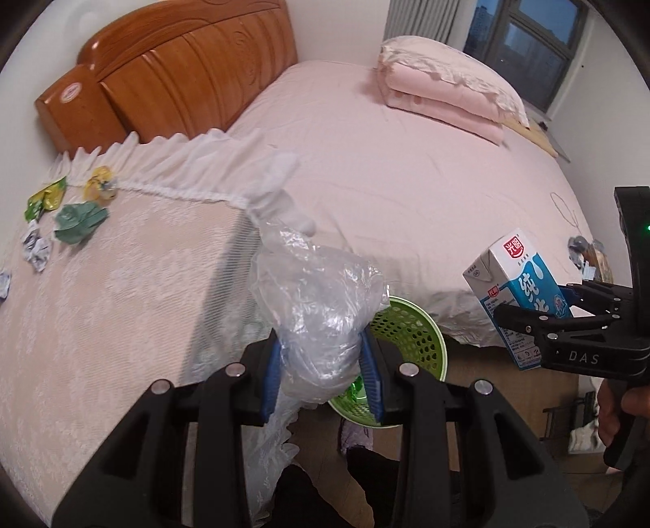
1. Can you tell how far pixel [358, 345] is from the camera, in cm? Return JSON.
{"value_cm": 11.4}
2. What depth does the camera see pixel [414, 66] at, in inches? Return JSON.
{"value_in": 29.2}
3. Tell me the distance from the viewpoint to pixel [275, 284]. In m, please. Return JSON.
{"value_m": 0.109}
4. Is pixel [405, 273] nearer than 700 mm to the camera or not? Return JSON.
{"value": true}
